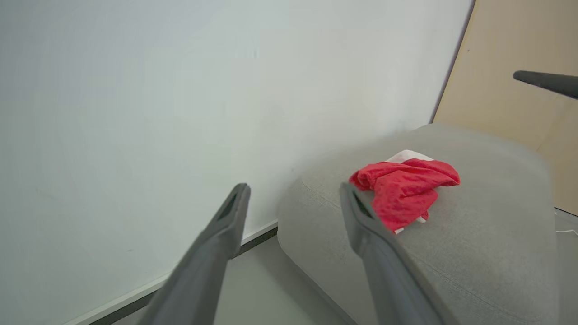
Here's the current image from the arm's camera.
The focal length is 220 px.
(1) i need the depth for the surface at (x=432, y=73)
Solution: About 1.19 m.
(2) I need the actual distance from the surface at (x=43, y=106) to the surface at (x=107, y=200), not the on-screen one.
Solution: About 0.19 m.
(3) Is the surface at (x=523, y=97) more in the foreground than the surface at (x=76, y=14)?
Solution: No.
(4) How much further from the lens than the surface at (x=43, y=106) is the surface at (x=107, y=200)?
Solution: About 0.11 m.
